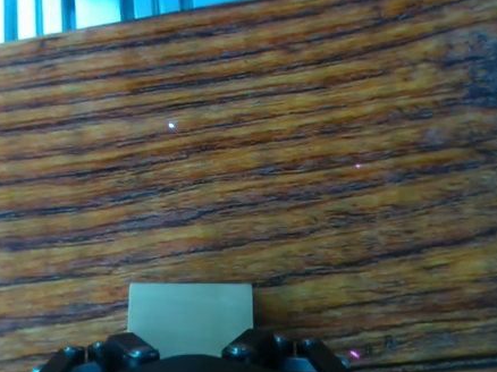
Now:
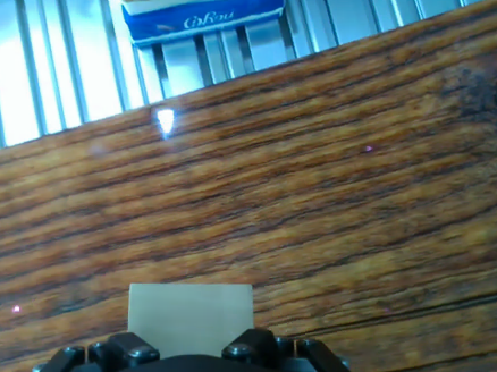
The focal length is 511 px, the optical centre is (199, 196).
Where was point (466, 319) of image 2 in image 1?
out of view
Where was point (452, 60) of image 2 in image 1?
[464, 20]
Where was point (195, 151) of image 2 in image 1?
[95, 105]
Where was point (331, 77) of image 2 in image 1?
[295, 27]
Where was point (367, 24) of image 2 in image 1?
out of view
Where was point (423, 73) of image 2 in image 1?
[422, 33]
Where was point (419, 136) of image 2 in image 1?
[405, 119]
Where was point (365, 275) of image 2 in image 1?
[304, 304]
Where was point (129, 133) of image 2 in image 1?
[11, 71]
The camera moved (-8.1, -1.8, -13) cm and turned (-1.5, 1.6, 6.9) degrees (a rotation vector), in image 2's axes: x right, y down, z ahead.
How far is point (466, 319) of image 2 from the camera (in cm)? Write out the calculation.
Match in image 1: out of view, so can't triangulate
Depth ~ 42.6 cm
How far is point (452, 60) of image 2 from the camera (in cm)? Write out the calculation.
Match in image 1: (464, 20)
Lens distortion: small
Without the rotation = (464, 20) rotated by (1.5, -1.6, -6.9) degrees = (425, -22)
Parallax in y = -22 - 60 = -82 px
Pixels from centre = -22 - 196 = -218 px
Depth = (focal length * move down - pixels from centre * move ahead) / parallax = (511 * (-1.8) - (-218) * (-13)) / (-82) = (-919.8 - 2834) / (-82) = -3753.8 / (-82) = 45.8 cm
